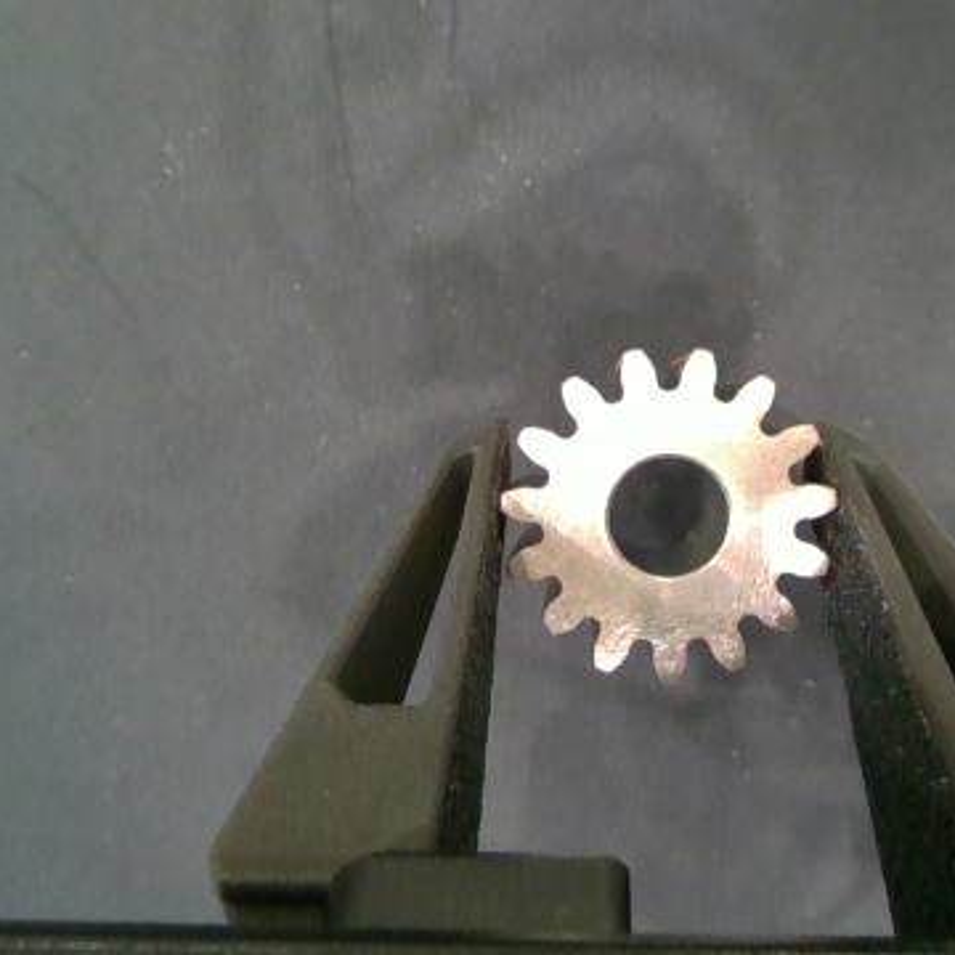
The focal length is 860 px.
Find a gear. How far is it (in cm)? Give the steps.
Location: (656, 425)
Edges: (636, 350), (696, 639)
Size in the image = √((696 − 636)² + (639 − 350)²) = 295 px
Physical size ≈ 3.8 cm
Depth = focal length × physical size / size in the image = 860 × 3.8 / 295 = 11.1 cm
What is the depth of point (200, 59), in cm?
14.4
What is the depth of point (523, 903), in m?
0.06
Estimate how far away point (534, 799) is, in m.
0.18
